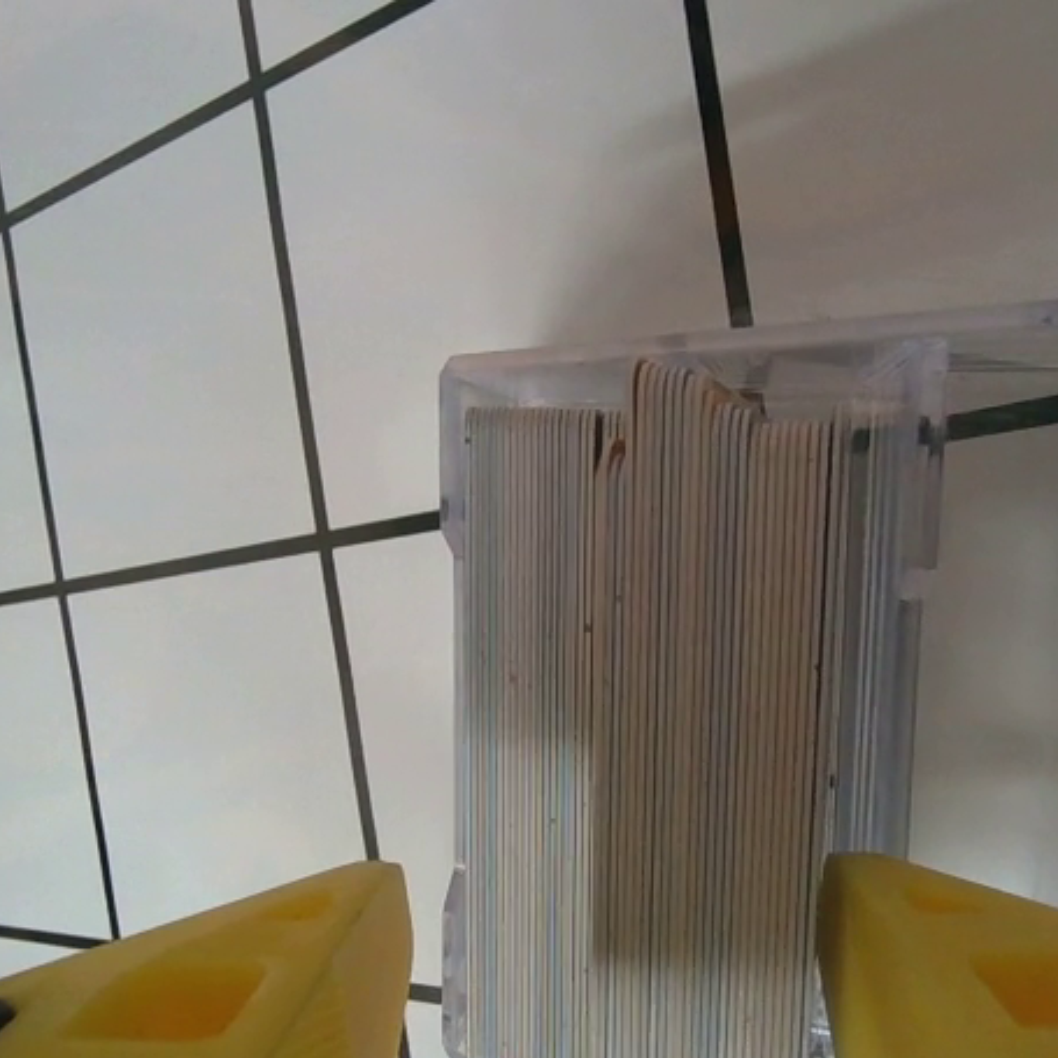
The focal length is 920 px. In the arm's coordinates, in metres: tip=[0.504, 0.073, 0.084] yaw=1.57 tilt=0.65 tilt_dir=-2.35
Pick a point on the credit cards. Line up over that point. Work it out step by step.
Credit cards: pixel (663, 745)
Going straight down, the gripper lands at: (636, 888)
Error right in the picture ≈ 0.004 m
Error up in the picture ≈ 0.016 m
Picture right, in the arm's axes = (cos(yaw), sin(yaw)) = (cos(1.57), sin(1.57)) = (0.001, 1.000)
Picture up, in the arm's axes = (-sin(yaw), cos(yaw)) = (-1.000, 0.001)
Move = error right · picture right + error up · picture up = 0.004 · (0.001, 1.000) + 0.016 · (-1.000, 0.001) = (-0.016, 0.004) m
New position = tip + move = (0.504, 0.073) + (-0.016, 0.004) = (0.488, 0.077) m
Distance to move = √((-0.016)² + 0.004²) = 0.016 m
Lined up already (within 0.02 m)? 0.016 < 0.02, so yes
